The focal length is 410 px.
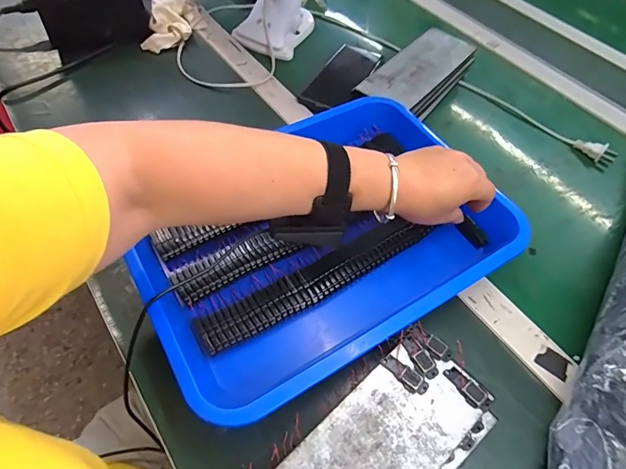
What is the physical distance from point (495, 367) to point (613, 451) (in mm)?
99

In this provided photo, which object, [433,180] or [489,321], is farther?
[489,321]

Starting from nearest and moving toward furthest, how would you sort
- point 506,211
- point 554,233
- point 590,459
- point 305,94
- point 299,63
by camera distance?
point 590,459
point 506,211
point 554,233
point 305,94
point 299,63

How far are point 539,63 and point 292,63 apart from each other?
0.403 meters

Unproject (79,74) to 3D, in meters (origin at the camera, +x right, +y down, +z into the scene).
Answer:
(-0.341, -0.234, 0.593)

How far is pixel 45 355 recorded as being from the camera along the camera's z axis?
1.138 m

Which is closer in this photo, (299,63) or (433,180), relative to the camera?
(433,180)

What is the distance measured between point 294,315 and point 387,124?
28.0cm

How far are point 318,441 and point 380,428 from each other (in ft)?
0.154

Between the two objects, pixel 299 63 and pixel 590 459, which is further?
pixel 299 63

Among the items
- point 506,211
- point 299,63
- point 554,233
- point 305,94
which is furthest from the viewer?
point 299,63

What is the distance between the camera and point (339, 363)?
1.063 ft

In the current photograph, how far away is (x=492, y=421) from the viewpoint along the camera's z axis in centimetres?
32.9

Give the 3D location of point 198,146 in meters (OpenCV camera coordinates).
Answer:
(-0.074, -0.057, 0.263)

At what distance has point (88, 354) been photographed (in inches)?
44.67

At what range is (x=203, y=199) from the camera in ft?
0.946

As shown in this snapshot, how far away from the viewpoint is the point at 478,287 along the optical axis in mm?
419

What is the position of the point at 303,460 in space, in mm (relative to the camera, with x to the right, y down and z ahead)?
(-7, 161, 289)

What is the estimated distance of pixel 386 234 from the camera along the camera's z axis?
43.1cm

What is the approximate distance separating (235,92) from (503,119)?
0.394 meters

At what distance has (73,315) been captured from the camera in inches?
47.32

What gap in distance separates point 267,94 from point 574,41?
23.24 inches

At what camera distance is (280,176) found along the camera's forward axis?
29.6 centimetres
